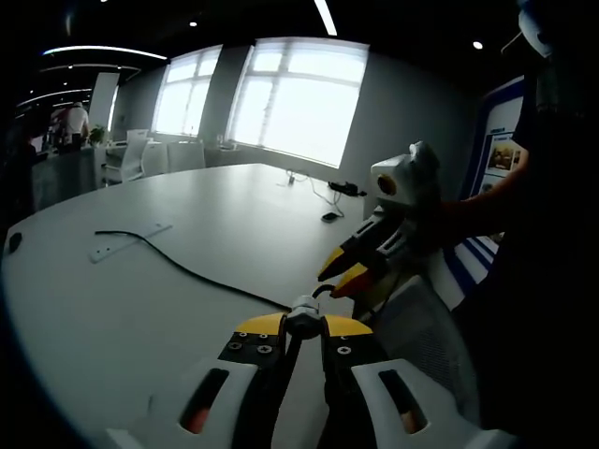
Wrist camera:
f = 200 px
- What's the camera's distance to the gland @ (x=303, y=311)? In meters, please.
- 0.106 m, roughly.
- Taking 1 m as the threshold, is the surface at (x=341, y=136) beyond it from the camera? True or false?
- true
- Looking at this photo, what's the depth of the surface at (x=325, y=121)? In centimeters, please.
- I'd estimate 227.8 cm.
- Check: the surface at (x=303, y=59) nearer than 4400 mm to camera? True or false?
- true
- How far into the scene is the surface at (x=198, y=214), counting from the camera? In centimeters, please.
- Depth: 65.3 cm.
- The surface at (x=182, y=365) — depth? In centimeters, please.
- Roughly 19.9 cm.
